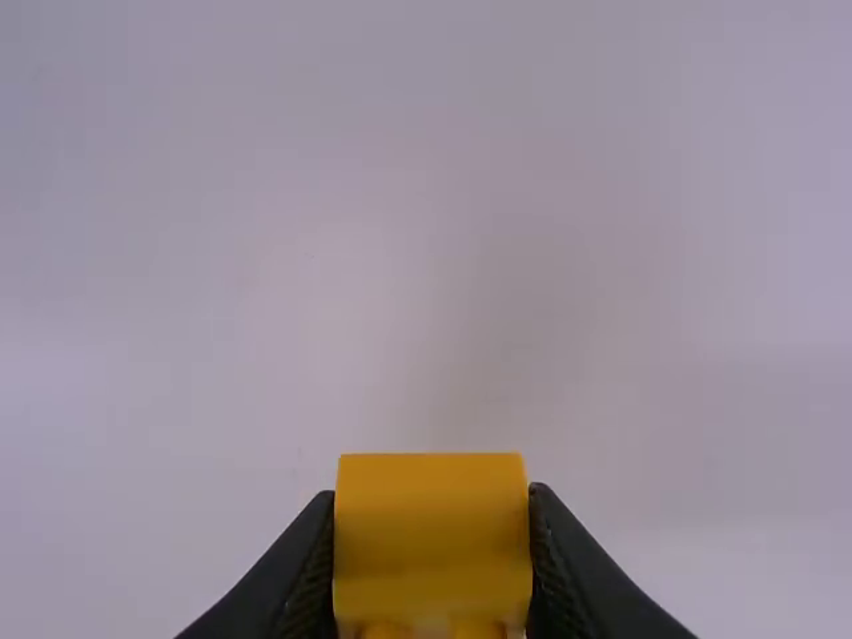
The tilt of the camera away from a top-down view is 9 deg.
